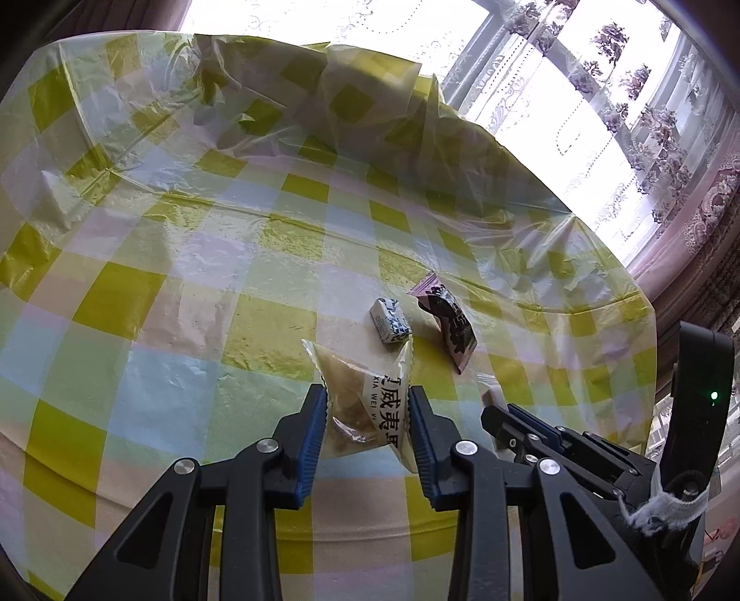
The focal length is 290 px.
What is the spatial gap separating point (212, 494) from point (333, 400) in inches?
2.92

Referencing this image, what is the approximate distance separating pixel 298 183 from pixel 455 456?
1.082 feet

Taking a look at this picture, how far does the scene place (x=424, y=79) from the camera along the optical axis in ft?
1.09

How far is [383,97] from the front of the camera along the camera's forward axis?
342 millimetres

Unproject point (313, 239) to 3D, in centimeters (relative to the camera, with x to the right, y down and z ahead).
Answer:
(-4.6, -7.3, 25.1)

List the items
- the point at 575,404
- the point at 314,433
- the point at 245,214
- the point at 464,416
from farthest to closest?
the point at 575,404 → the point at 245,214 → the point at 464,416 → the point at 314,433

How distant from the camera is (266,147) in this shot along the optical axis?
1.049 ft

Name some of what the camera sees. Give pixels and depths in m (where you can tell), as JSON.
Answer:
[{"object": "counter", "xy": [139, 287], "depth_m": 0.145}, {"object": "clear nut-snack packet", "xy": [365, 402]}]

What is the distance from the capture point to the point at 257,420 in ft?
0.45

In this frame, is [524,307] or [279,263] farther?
[524,307]

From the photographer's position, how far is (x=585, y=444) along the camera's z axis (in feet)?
0.41

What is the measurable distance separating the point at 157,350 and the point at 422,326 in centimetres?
19.9

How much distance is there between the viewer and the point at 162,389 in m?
0.12

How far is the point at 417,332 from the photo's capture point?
23.3 centimetres

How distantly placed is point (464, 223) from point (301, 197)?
284 millimetres

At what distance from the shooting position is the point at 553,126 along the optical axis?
47.3 cm

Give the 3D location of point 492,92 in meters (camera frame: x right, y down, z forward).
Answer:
(0.306, -0.545, 0.469)

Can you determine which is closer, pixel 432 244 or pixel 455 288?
pixel 455 288
